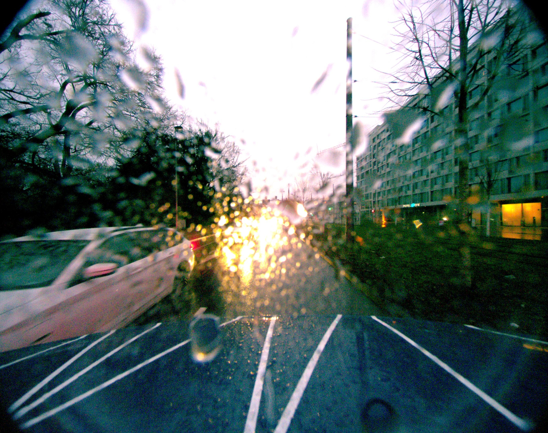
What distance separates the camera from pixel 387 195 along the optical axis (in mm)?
60718

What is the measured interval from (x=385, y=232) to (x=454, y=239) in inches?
217

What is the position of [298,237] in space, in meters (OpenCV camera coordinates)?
(1.85, 1.44, 15.10)

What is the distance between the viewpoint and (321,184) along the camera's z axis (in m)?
13.9

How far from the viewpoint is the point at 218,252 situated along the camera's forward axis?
9740mm

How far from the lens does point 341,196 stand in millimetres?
43060

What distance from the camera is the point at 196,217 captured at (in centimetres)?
1978

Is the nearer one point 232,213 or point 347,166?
point 347,166

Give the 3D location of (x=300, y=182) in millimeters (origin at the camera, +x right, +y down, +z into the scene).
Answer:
(2989, -4333, 22997)

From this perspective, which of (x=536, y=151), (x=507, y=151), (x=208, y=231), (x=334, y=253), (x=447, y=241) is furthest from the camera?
(x=507, y=151)

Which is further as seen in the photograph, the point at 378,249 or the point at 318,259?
the point at 378,249

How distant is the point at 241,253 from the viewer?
516 inches

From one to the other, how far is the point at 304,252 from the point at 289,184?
4041 centimetres

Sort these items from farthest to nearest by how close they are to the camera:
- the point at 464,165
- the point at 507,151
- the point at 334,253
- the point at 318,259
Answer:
the point at 464,165 > the point at 507,151 > the point at 334,253 > the point at 318,259

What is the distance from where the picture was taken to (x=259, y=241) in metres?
13.7

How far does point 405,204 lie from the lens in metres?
52.3

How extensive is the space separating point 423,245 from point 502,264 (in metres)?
4.08

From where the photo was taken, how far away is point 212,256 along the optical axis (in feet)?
29.6

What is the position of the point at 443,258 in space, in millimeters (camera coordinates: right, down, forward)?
(6220, 1450, 7102)

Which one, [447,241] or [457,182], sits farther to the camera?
[457,182]

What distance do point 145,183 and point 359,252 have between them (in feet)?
46.2

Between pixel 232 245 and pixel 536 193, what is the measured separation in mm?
40379

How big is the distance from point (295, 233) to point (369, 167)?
7179cm
